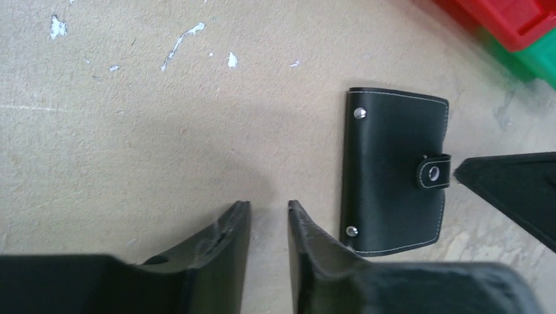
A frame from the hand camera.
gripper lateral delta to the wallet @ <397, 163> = right 80 mm
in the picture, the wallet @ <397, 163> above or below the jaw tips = above
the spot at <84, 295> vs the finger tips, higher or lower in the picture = lower
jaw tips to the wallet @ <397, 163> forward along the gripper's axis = 36 mm
